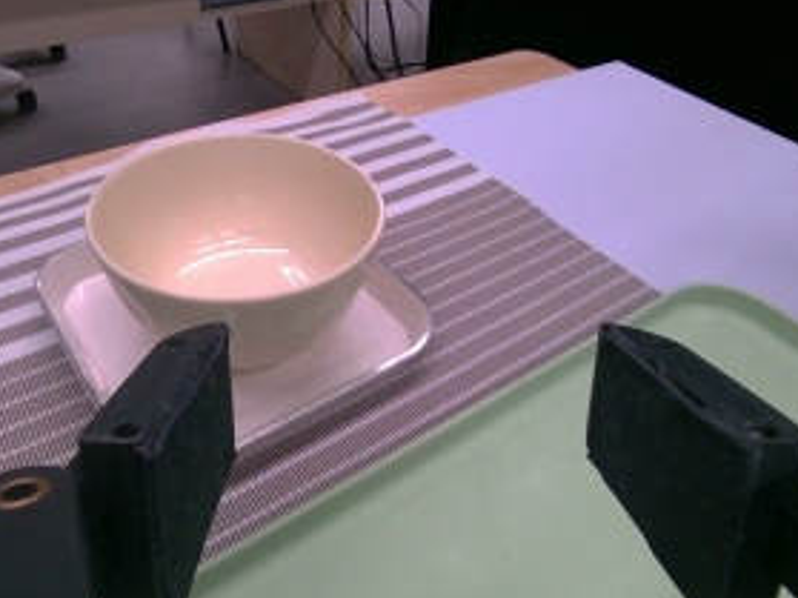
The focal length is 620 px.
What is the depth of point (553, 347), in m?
0.306
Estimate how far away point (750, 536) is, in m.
0.069
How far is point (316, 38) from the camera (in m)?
1.629
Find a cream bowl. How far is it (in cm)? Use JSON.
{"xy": [233, 221], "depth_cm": 30.9}
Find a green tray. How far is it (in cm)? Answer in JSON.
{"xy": [464, 567], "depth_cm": 22.2}
